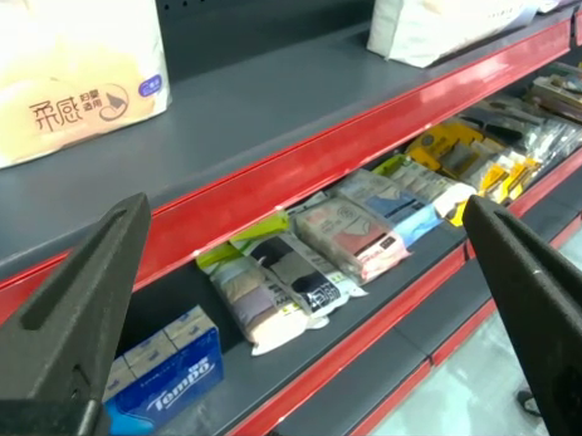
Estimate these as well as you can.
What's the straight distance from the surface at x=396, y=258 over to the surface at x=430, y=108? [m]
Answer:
Best guess: 0.409 meters.
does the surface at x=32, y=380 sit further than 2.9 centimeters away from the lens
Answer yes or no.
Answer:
yes
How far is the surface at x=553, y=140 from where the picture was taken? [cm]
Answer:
It's roughly 98.9 centimeters from the lens.
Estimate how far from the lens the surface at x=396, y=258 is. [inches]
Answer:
I'd say 29.6 inches.
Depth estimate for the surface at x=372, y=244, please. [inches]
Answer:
It's 29.2 inches away.
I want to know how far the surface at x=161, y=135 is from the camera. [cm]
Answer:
29.8 centimeters, roughly.
